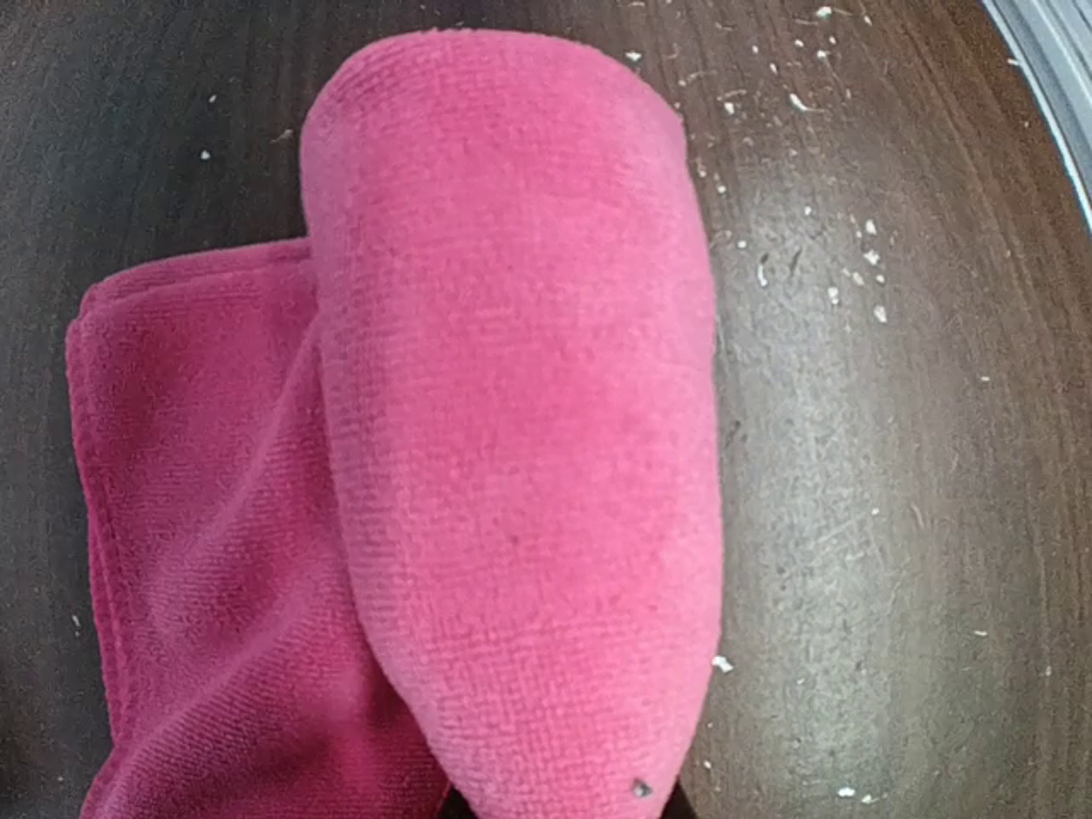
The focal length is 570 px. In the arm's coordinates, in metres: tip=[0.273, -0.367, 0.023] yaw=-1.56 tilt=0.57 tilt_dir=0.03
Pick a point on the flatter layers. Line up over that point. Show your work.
Flatter layers: at (188, 512)
Going straight down, the gripper lands at: (567, 696)
Offset right in the picture ~ -0.076 m
Offset up in the picture ~ 0.036 m
Picture right, in the arm's axes = (cos(yaw), sin(yaw)) = (cos(-1.56), sin(-1.56)) = (0.011, -1.000)
Picture up, in the arm's axes = (-sin(yaw), cos(yaw)) = (1.000, 0.011)
Move = offset right * picture right + offset up * picture up = -0.076 * (0.011, -1.000) + 0.036 * (1.000, 0.011) = (0.035, 0.076) m
New position = tip + move = (0.273, -0.367) + (0.035, 0.076) = (0.308, -0.291) m
Distance to move = sqrt(0.035**2 + 0.076**2) = 0.084 m
Lined up before moving (within 0.02 m)? 0.084 >= 0.02, so no
